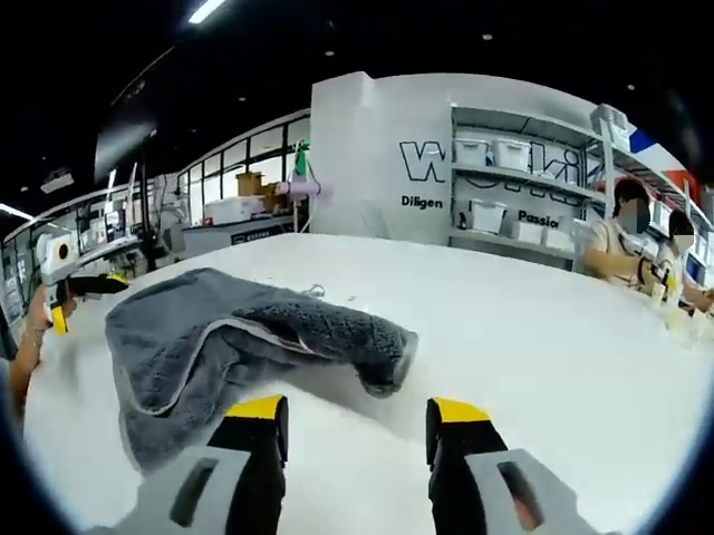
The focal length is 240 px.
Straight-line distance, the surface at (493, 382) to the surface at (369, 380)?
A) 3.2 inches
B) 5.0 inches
B
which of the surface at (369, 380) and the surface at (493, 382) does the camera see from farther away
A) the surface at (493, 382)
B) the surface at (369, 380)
A
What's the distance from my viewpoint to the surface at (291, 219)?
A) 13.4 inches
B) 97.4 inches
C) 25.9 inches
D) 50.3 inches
B
